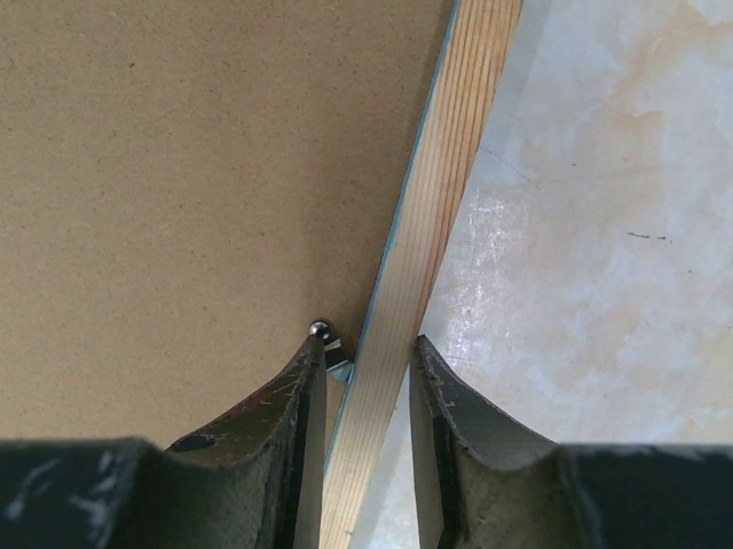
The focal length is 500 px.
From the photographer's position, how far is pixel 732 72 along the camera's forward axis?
0.136 meters

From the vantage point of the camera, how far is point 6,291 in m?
0.155

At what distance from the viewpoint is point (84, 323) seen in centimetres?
15.8

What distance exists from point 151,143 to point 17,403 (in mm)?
100

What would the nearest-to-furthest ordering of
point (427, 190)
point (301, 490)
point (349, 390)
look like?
1. point (301, 490)
2. point (427, 190)
3. point (349, 390)

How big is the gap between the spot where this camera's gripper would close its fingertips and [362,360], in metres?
0.011

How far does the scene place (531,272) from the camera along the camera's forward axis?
0.507 feet

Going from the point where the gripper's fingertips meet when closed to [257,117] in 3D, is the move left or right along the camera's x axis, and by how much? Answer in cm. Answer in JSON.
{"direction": "left", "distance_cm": 3.2}

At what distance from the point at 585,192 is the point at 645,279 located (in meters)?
0.036

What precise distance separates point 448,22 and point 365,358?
0.100m

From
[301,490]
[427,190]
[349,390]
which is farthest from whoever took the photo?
[349,390]

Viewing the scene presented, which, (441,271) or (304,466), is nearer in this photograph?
(304,466)

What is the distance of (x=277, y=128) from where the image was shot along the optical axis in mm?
141

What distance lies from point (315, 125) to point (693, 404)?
159 mm

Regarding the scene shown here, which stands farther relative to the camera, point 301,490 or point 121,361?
point 121,361

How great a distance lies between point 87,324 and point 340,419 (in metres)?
0.086

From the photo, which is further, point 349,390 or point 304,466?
point 349,390

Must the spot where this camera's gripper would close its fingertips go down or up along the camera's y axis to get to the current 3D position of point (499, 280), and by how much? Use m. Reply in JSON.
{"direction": "up", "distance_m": 0.019}

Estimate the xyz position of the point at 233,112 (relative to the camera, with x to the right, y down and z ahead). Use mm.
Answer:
(-37, -45, 140)

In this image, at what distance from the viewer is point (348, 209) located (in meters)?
0.148

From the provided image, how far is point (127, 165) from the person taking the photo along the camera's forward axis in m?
0.144

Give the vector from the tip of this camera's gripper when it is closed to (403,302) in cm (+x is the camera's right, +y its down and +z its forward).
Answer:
(1.0, -1.3, 0.2)

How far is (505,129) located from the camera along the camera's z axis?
0.142 meters

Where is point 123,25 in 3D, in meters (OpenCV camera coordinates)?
(-0.065, -0.066, 0.133)

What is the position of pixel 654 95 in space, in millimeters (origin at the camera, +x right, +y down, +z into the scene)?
(83, -52, 138)

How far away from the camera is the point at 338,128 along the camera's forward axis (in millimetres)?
140

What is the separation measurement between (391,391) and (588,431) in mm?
74
